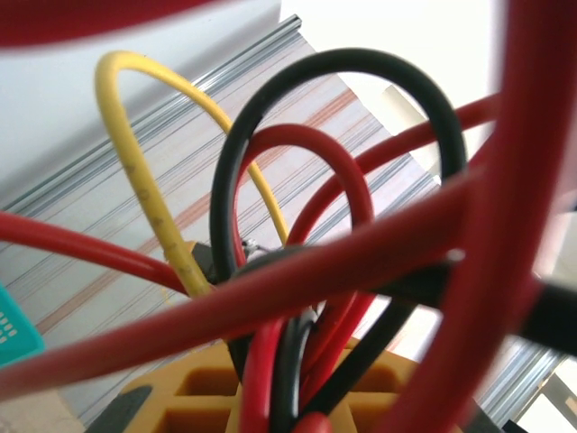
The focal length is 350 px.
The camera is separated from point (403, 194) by 875 mm.
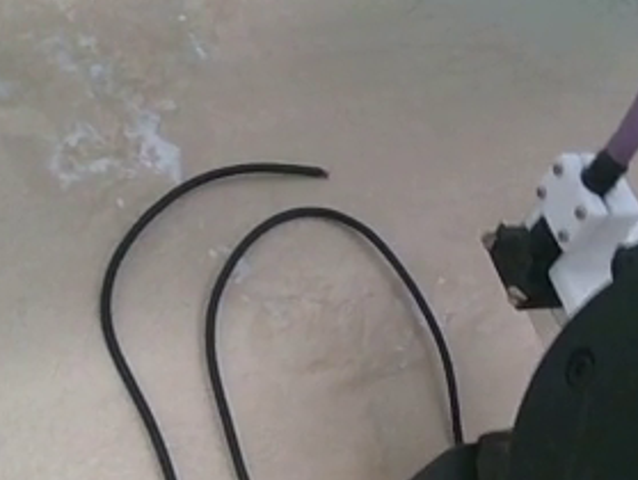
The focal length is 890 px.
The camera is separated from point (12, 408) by 261 mm.
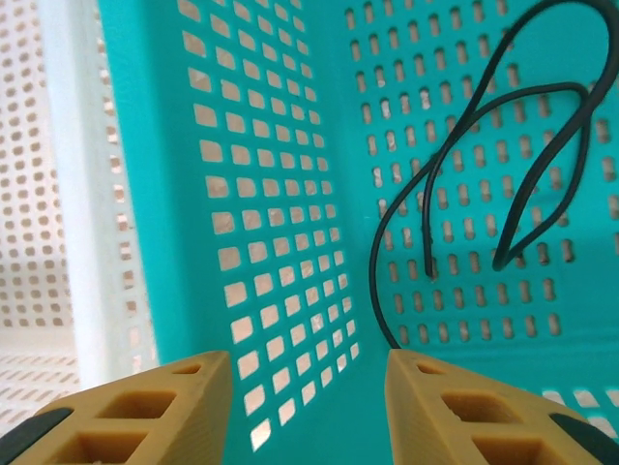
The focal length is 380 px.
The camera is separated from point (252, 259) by 121 mm.
